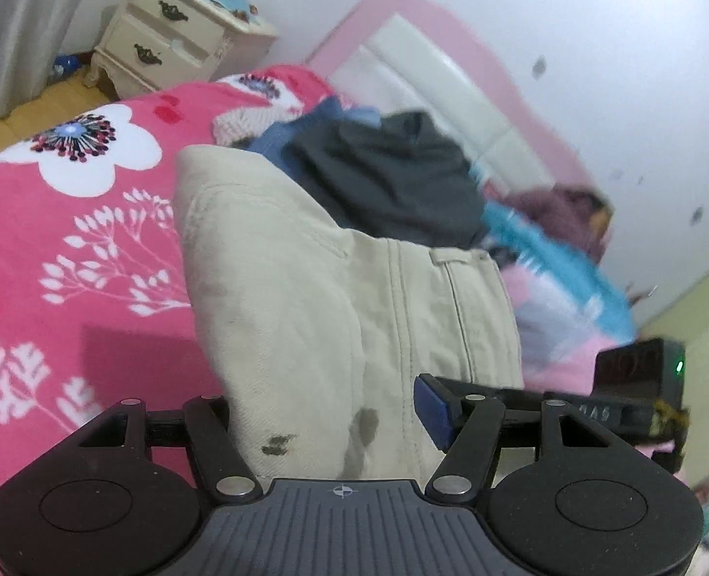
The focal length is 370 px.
Work out which of point <414, 62> and the big pink bed at <50, 276> is closer to the camera. Answer: the big pink bed at <50, 276>
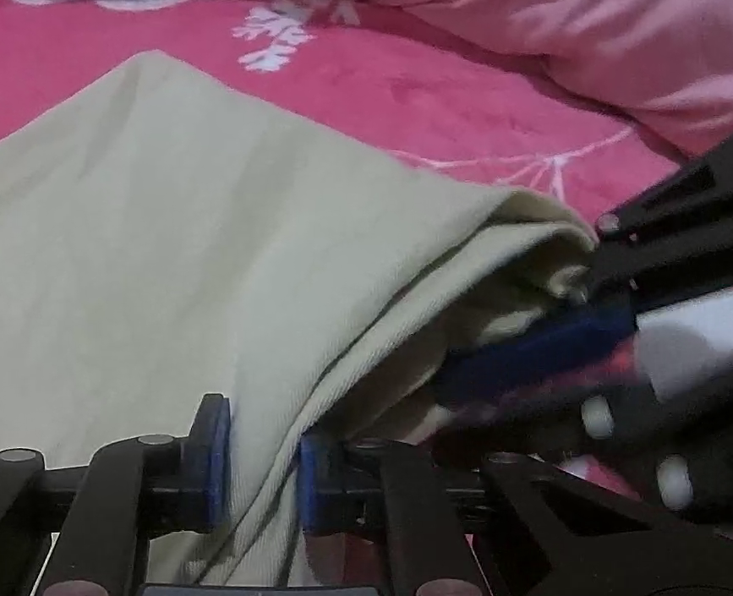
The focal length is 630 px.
Work out which of point <730, 122> and the beige garment at <92, 259> is closer to the camera. Answer: the beige garment at <92, 259>
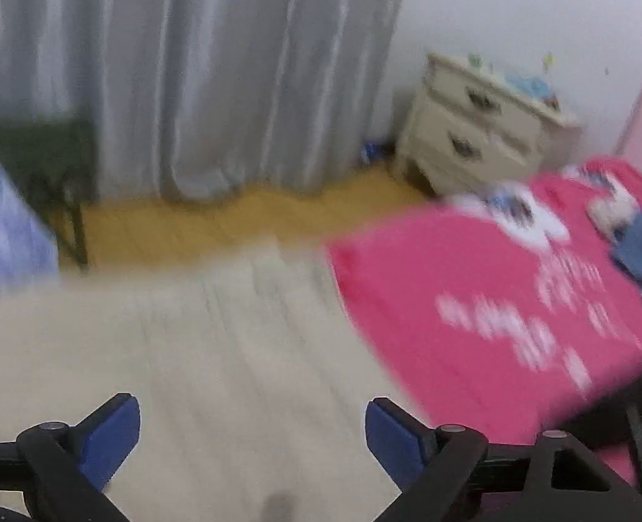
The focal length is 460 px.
Work out which of the nightstand at <474, 135> and the beige trousers at <189, 358> is closer to the camera. Answer: the beige trousers
